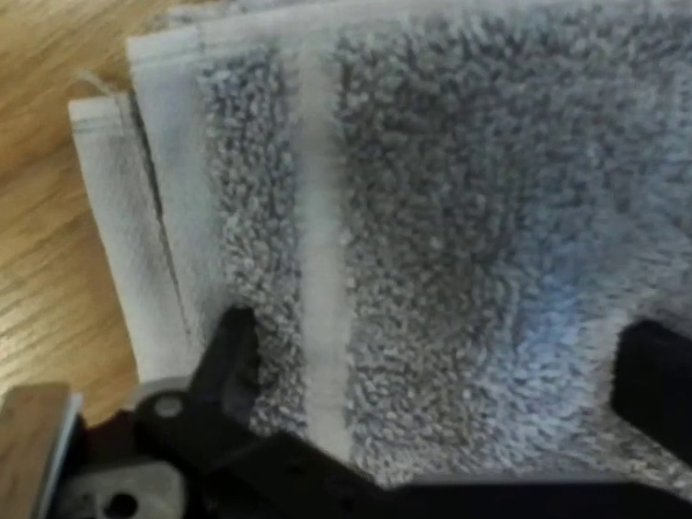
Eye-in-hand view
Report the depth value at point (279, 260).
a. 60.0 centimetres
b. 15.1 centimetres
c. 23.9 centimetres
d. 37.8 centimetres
b
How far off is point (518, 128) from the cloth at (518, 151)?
0.5 centimetres
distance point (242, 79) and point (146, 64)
2.0 centimetres
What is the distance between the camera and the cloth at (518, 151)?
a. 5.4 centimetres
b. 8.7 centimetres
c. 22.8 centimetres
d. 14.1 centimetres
d
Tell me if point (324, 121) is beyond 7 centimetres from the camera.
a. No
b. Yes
b
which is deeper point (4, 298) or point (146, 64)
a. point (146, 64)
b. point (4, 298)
b
